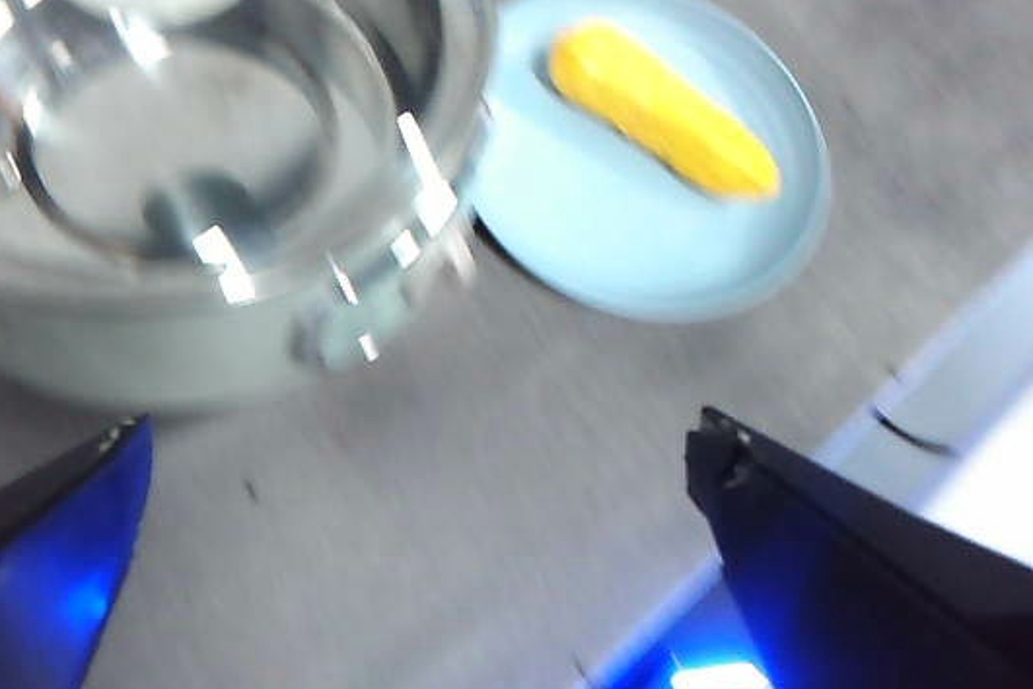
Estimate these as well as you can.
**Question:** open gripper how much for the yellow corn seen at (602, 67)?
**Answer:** around 3.8 cm

